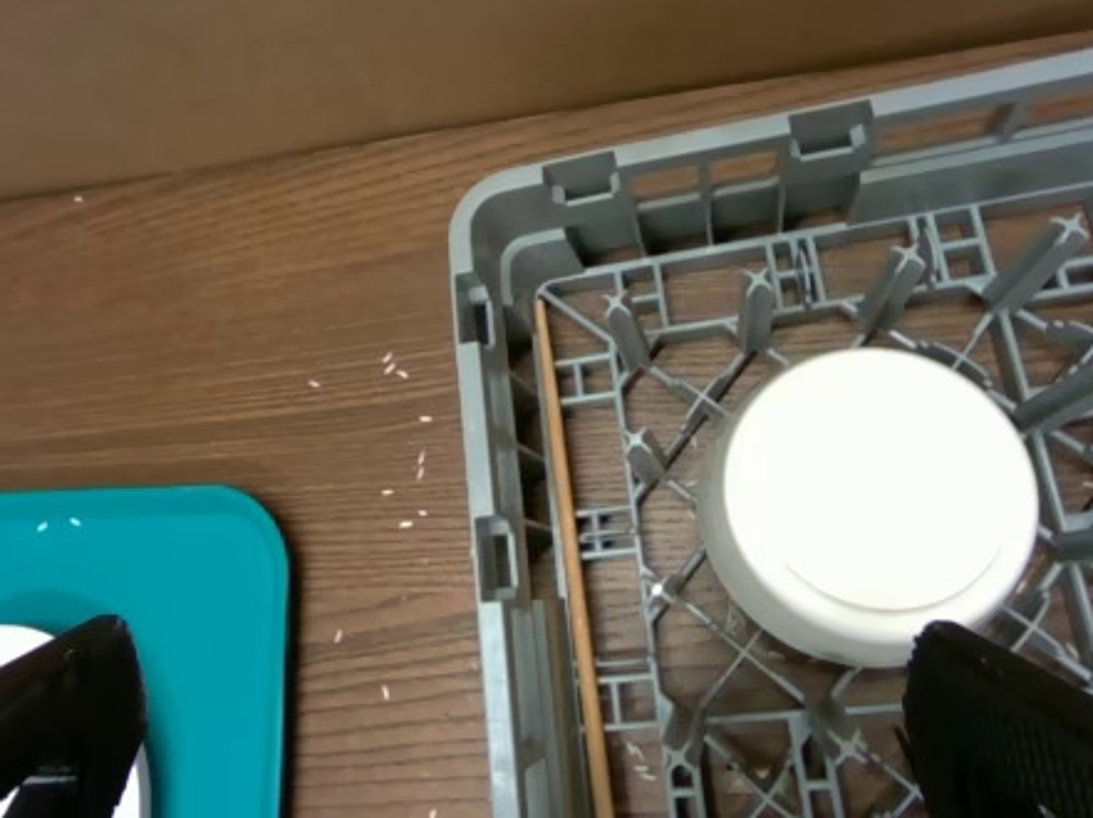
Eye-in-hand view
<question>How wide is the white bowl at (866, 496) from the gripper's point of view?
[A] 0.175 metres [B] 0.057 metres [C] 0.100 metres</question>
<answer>C</answer>
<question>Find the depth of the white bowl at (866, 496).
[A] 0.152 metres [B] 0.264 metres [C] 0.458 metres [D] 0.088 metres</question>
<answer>B</answer>
